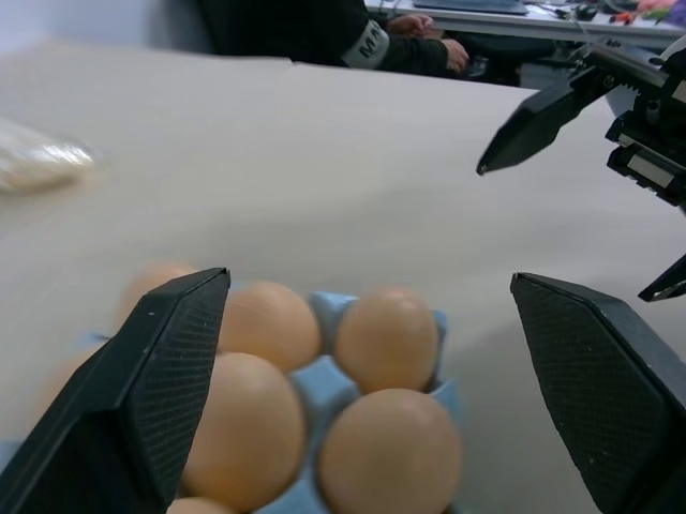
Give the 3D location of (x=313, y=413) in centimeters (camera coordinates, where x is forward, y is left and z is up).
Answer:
(14.8, 1.0, -5.5)

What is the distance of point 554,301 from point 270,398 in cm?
9.6

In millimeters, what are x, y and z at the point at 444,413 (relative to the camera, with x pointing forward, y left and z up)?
(142, -34, -53)

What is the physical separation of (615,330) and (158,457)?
7.5 cm

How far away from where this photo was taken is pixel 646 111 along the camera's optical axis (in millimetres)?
182

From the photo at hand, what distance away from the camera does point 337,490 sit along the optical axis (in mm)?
125

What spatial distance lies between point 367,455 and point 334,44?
2.941ft

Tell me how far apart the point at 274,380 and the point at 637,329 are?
0.112 meters

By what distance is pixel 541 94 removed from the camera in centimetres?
18.8

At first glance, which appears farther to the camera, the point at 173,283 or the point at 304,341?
the point at 304,341

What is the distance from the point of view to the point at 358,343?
162 mm

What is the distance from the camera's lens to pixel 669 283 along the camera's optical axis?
18.6cm

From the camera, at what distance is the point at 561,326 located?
0.269ft

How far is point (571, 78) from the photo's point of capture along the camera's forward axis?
0.189 meters

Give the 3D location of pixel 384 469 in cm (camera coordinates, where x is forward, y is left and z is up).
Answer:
(12.5, -1.2, -6.3)

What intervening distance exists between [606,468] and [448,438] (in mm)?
72

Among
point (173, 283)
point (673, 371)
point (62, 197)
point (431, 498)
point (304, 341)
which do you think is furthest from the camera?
point (62, 197)

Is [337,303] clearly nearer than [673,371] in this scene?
No

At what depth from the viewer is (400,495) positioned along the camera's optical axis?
0.400ft

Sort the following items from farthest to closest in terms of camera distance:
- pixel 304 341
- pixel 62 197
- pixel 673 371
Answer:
pixel 62 197, pixel 304 341, pixel 673 371

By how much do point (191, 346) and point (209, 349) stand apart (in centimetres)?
1.0

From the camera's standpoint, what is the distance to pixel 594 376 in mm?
71

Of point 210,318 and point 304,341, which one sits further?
point 304,341
